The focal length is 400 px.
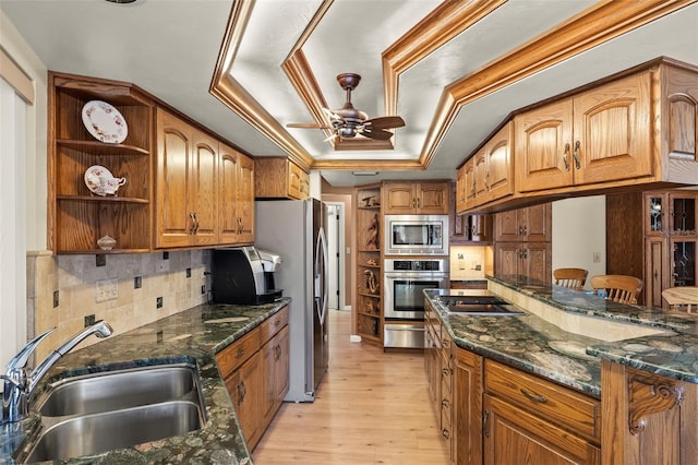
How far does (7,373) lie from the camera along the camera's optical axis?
1.22 metres

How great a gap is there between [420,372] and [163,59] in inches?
147

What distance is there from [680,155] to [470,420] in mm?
1502

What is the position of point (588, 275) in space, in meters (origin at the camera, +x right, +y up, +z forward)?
(3.11, -0.56, 5.21)

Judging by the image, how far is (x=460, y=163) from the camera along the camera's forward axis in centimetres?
384

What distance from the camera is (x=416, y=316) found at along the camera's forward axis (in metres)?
4.95

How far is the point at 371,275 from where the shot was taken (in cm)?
532

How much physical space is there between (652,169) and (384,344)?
12.5ft

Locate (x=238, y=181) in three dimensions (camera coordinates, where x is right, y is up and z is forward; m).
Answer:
(-0.90, 0.41, 3.25)

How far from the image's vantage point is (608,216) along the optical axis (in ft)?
16.6

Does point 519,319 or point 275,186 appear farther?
point 275,186

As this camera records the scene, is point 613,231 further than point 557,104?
Yes

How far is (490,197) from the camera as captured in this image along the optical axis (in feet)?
9.27

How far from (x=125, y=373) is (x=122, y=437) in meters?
0.31

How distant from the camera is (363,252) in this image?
17.8ft

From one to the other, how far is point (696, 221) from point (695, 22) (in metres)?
4.55

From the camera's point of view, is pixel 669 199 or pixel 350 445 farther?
pixel 669 199

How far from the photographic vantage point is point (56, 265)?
1806 millimetres

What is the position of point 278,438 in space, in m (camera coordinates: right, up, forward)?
(-0.51, -1.48, 2.88)

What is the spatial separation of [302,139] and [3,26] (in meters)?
2.25

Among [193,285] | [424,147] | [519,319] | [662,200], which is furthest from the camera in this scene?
[662,200]

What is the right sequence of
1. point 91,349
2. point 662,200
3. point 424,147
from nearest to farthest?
point 91,349, point 424,147, point 662,200

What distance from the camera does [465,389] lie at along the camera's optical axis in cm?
206
